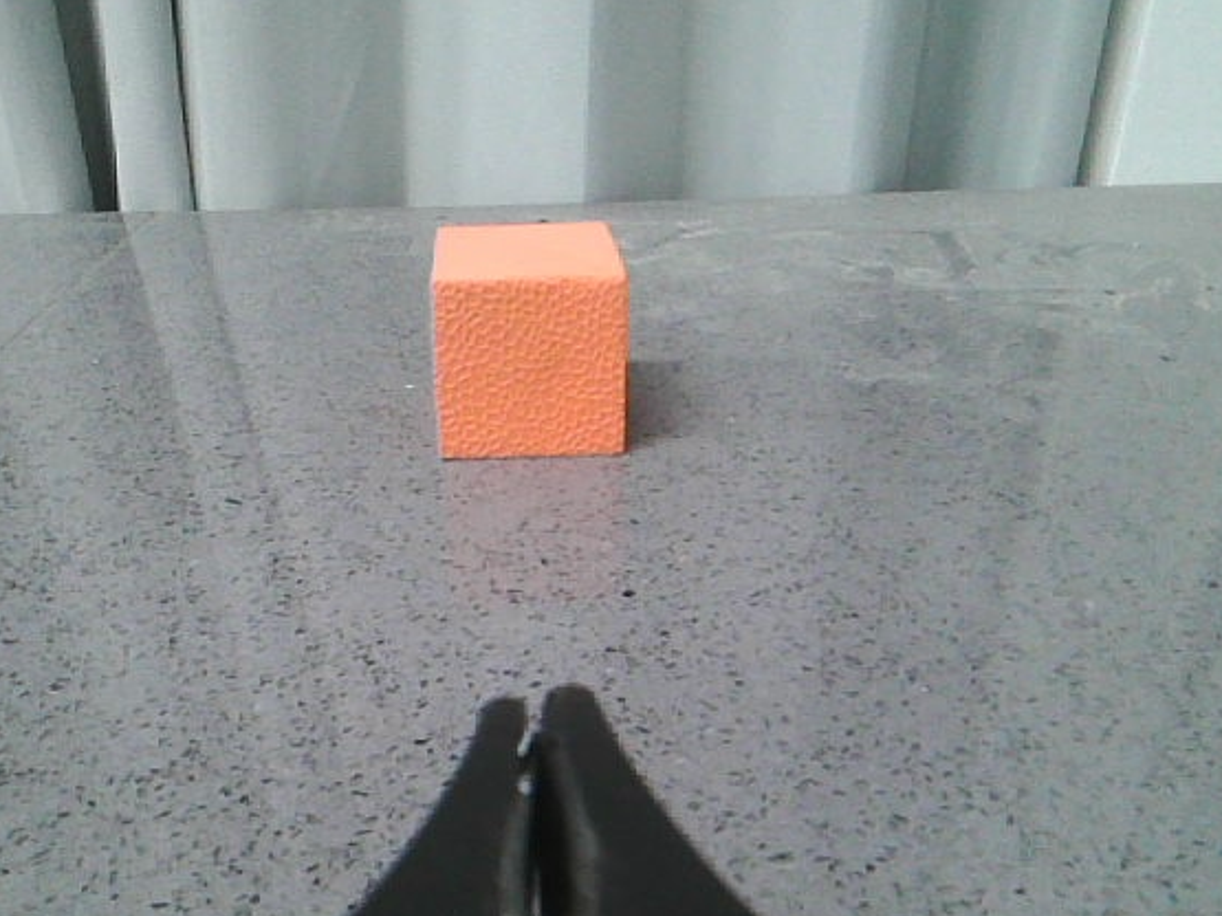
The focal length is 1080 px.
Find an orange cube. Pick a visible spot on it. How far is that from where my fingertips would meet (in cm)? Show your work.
Where the fingertips would meet: at (562, 776), depth ≈ 11.7 cm
Orange cube: at (531, 342), depth ≈ 33.0 cm
Ahead = object depth - fingertip depth = 33.0 - 11.7 = 21.3 cm
Right of the fingertips ≈ -0.4 cm
Down from the fingertips ≈ -7.4 cm
Straight-line distance = sqrt(ahead^2 + right^2 + down^2) = sqrt(21.3^2 + (-0.4)^2 + (-7.4)^2) = 22.6 cm
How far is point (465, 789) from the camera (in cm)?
9.1
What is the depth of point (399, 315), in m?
0.473
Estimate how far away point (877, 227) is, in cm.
58.4
